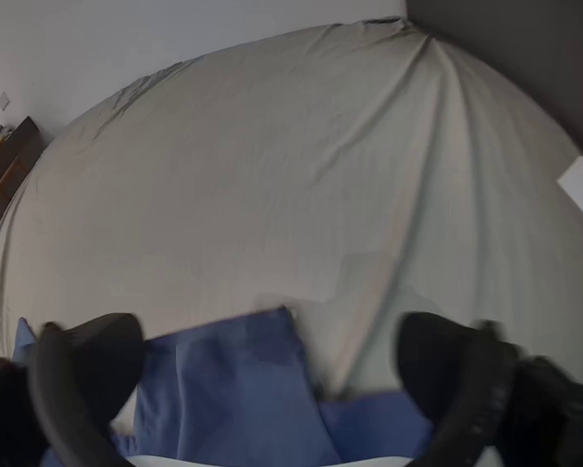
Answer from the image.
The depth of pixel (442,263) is nineteen centimetres.
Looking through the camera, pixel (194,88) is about fifty-two centimetres away.
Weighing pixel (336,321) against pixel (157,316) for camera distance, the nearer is pixel (336,321).
